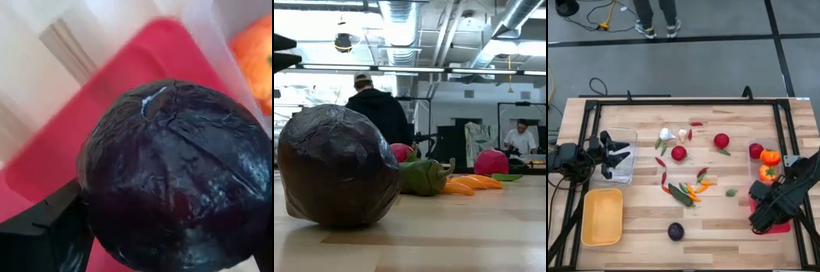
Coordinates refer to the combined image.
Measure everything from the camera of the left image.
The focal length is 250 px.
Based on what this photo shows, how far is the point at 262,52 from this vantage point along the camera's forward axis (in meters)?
0.169

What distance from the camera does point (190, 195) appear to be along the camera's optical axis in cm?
6.6

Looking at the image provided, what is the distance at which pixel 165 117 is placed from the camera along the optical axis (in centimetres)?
7.3

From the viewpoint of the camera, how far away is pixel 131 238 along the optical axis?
7.2 cm

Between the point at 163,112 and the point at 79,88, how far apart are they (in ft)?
0.464

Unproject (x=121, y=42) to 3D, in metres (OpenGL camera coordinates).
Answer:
(-0.011, 0.075, -0.198)

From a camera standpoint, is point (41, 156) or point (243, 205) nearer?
point (243, 205)

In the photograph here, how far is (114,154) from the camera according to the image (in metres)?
0.072

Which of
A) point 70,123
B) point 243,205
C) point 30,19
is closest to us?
point 243,205

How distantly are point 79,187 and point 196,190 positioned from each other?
4.0cm

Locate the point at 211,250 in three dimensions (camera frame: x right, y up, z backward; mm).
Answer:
(21, -33, -69)

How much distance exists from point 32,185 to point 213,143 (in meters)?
0.187

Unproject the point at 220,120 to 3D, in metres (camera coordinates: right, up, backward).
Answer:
(0.025, 0.005, -0.073)

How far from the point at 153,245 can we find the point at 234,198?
0.027 metres

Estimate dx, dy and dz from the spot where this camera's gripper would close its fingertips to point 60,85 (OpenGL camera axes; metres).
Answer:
(-0.073, 0.059, -0.088)

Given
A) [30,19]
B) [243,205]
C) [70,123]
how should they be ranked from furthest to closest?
1. [70,123]
2. [30,19]
3. [243,205]

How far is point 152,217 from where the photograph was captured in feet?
0.225

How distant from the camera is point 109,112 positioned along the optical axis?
8.6 centimetres

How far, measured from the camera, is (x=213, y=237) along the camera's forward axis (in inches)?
2.66

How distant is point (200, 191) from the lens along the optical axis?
0.066 metres

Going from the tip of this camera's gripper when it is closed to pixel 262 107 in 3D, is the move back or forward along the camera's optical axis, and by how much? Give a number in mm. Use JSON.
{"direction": "forward", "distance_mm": 77}

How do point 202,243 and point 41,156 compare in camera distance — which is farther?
point 41,156

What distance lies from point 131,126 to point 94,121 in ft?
0.464

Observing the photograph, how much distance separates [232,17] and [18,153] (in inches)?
8.53

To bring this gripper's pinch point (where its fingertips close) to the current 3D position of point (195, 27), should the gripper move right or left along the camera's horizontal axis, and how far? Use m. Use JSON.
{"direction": "right", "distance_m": 0.037}

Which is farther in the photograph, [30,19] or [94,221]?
[30,19]

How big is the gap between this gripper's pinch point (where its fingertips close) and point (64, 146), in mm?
126
